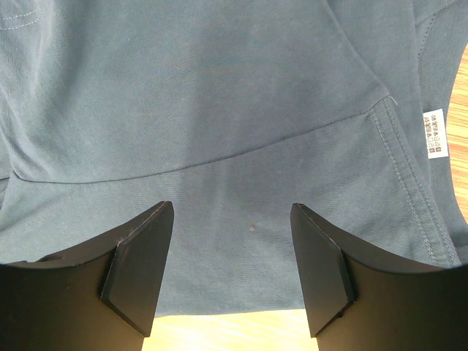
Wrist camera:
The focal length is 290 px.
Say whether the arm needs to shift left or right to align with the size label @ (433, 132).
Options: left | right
right
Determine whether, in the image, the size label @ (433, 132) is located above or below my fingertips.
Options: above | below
above
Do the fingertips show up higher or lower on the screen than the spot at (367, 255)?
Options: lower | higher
higher
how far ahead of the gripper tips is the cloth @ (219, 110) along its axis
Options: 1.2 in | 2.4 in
2.4 in
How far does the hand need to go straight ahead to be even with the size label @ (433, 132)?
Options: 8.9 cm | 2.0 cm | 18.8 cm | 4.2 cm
4.2 cm
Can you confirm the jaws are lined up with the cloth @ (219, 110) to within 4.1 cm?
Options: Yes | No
Yes
